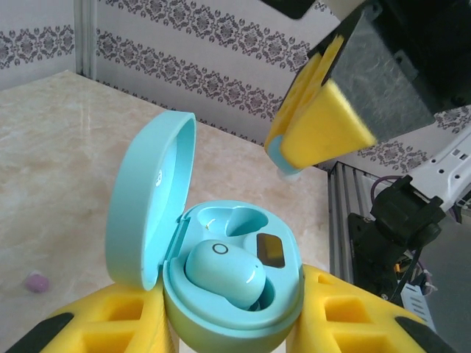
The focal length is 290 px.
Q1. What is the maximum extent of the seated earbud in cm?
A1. 2.0 cm

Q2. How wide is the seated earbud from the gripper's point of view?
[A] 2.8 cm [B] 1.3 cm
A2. B

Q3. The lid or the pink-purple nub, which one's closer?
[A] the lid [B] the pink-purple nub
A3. A

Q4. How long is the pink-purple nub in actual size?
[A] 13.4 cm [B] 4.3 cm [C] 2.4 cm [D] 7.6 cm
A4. C

